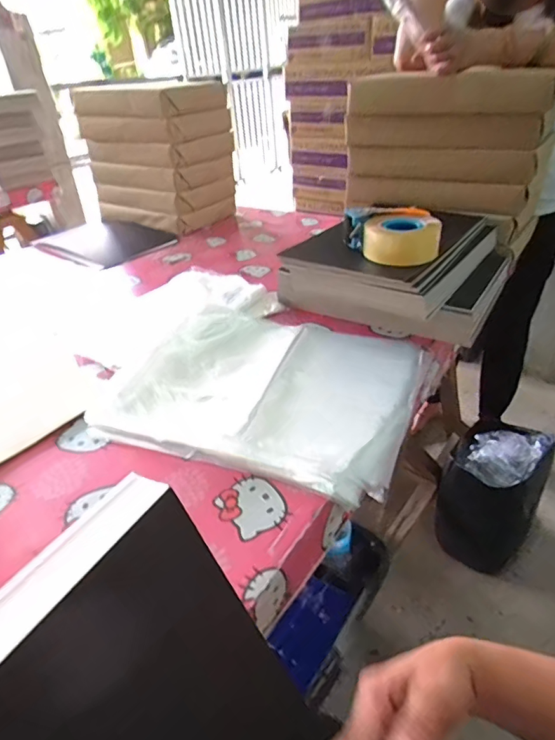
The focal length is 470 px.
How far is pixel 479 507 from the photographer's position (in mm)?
1248

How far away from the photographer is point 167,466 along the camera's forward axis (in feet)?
1.96

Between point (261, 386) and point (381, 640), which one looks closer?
point (261, 386)

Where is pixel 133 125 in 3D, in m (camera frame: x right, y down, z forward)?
(-0.387, -0.657, 1.268)

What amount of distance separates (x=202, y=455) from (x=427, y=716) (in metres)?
0.39

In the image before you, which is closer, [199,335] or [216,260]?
[199,335]

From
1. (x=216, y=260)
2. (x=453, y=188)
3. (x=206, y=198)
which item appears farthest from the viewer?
(x=206, y=198)

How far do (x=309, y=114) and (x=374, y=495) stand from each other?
72.22 inches

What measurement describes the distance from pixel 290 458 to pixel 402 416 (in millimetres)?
178

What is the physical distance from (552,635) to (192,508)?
1157 mm

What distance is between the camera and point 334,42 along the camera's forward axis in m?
1.84

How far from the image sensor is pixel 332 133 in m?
1.94

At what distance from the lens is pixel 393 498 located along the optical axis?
1.27 meters

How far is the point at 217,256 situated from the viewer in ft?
3.98

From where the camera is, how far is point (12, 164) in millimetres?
2054

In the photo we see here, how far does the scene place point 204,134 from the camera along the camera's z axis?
1.27 metres

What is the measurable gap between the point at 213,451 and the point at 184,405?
0.364ft

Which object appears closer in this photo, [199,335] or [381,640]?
[199,335]

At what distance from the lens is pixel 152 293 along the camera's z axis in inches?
39.59

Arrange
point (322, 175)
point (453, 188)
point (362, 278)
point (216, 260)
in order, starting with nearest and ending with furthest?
point (362, 278) < point (453, 188) < point (216, 260) < point (322, 175)

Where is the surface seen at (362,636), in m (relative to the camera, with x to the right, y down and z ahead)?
(0.223, 0.702, 1.240)

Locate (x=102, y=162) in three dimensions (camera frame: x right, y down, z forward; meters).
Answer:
(-0.513, -0.607, 1.382)

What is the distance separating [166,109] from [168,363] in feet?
2.52
